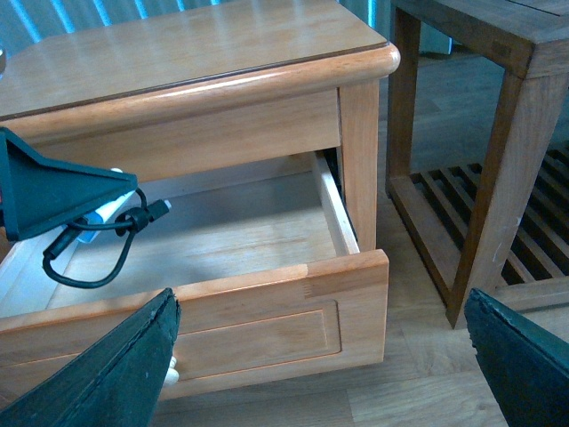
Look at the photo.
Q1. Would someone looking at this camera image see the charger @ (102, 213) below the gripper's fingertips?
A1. no

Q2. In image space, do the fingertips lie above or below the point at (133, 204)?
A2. below

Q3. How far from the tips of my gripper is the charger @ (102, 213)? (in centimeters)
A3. 19.7 cm

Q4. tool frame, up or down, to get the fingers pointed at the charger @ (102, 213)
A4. down

